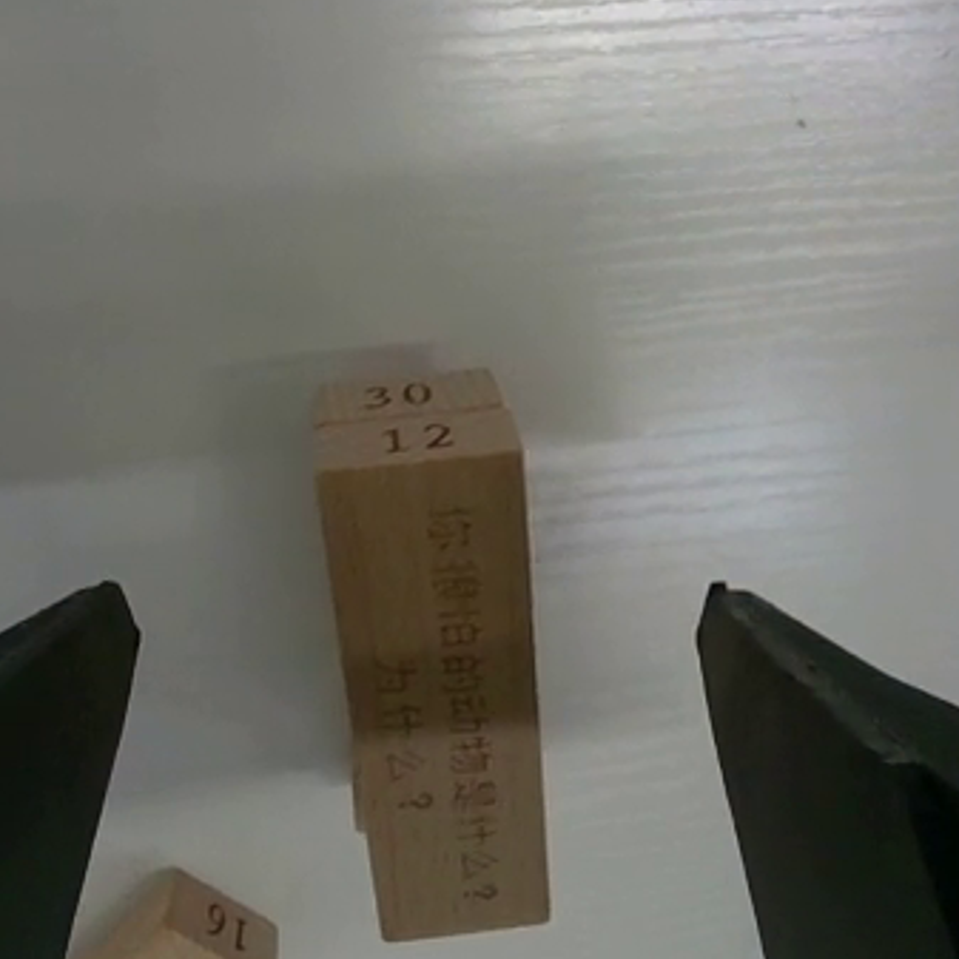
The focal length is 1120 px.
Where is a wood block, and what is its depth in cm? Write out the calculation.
Location: (422, 493)
Opposite edges: (345, 684), (532, 663)
Size in pixels = √((532 − 345)² + (684 − 663)²) = 188 px
Real size ≈ 2.4 cm
Distance = focal length × real size ÷ size in pixels = 1120 × 2.4 ÷ 188 = 14.3 cm
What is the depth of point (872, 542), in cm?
18.7
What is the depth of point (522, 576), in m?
0.141
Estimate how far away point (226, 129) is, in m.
0.152
